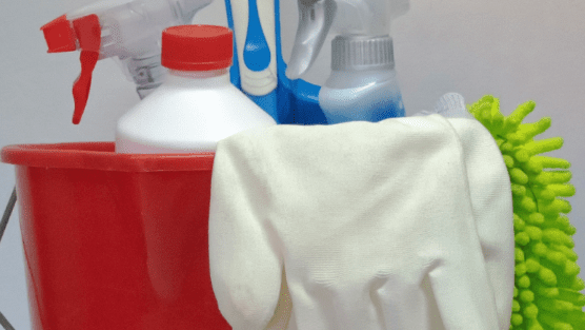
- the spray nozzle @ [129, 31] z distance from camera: 60 centimetres.
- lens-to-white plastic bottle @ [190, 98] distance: 51 centimetres.
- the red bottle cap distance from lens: 51 centimetres.
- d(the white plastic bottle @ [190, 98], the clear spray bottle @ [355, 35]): 13 centimetres.
